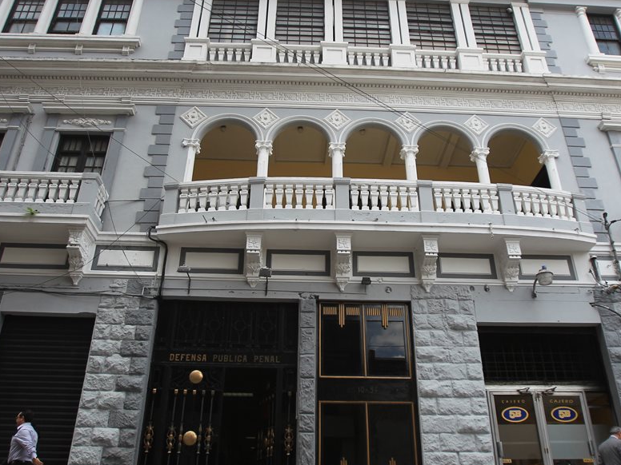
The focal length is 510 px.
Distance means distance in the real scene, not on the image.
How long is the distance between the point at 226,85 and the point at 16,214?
5.86 m

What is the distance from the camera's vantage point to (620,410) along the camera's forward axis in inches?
397

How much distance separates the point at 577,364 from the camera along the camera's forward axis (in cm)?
1107

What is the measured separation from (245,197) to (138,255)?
8.58 ft

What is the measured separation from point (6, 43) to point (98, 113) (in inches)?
143

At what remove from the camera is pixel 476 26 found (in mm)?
15175

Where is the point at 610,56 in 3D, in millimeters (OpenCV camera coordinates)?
(8448, -4958, 14176)

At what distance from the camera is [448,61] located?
46.2 ft

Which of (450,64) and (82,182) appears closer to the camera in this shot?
(82,182)

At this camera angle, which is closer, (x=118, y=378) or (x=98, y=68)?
(x=118, y=378)

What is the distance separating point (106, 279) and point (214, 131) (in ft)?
16.7

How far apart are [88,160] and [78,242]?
2.91m

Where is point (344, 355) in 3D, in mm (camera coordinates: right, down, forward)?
(695, 2505, 10475)

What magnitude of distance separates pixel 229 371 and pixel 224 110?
6494 millimetres

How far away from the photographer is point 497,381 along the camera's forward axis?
1077 centimetres

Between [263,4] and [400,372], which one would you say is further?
[263,4]

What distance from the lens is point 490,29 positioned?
15107mm

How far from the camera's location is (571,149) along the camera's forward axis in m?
12.8

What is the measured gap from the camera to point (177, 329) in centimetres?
1075

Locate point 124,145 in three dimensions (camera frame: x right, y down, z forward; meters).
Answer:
(-4.52, -2.11, 12.56)

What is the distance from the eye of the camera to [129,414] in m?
9.73
